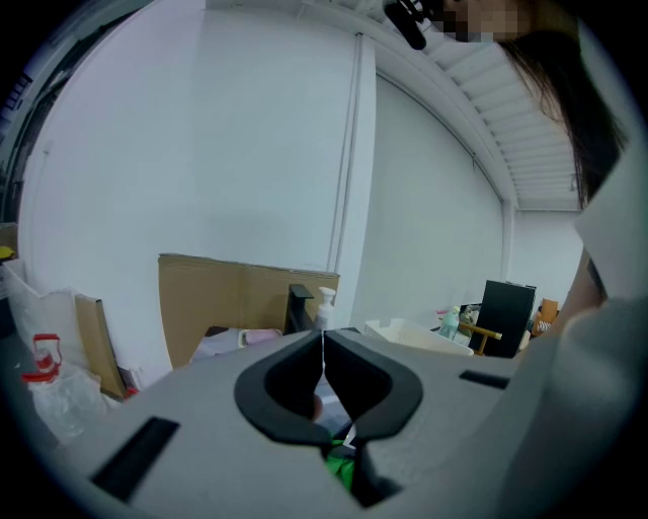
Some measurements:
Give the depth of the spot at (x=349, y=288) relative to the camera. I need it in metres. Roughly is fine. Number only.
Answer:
0.57
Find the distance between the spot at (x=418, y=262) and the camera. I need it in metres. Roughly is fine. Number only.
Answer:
1.02
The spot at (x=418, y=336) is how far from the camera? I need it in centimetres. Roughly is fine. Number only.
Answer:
56
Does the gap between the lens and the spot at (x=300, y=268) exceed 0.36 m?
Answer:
Yes
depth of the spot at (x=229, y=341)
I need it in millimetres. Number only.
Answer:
346
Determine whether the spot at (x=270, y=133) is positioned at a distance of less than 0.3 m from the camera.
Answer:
No
